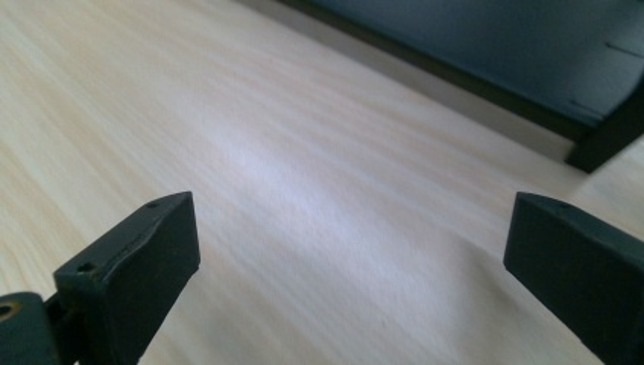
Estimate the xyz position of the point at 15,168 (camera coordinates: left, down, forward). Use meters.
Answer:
(0.120, -0.006, 0.128)

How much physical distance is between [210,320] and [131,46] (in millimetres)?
145

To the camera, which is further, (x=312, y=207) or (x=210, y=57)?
(x=210, y=57)

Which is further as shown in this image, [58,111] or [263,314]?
[58,111]

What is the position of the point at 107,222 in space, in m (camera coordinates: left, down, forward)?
(0.075, 0.014, 0.115)

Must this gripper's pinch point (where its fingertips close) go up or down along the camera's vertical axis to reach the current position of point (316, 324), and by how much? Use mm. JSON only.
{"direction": "down", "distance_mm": 34}

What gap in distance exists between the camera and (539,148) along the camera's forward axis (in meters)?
0.115

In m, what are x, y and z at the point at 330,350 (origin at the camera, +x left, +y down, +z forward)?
(-0.002, 0.047, 0.091)

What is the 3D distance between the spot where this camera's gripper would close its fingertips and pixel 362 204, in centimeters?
0.5

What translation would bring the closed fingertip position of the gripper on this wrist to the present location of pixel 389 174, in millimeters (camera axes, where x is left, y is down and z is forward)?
(-16, -9, 7)

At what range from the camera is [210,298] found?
0.328 ft

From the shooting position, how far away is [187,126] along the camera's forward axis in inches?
5.31

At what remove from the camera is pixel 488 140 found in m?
0.119

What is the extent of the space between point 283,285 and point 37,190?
10.1 cm

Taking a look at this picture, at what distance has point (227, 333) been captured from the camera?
95 millimetres

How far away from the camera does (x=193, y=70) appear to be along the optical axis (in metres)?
0.154

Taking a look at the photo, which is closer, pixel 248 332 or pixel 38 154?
pixel 248 332

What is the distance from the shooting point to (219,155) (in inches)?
5.02

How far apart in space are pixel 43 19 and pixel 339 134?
18.9cm

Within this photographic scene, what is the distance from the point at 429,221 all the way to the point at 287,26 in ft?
0.409

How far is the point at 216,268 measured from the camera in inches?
4.12

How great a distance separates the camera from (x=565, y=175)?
10.9 centimetres

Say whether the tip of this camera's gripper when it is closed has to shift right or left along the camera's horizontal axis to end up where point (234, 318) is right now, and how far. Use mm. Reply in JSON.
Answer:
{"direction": "left", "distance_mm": 34}

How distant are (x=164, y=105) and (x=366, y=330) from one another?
0.397ft

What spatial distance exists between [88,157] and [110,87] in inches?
1.59
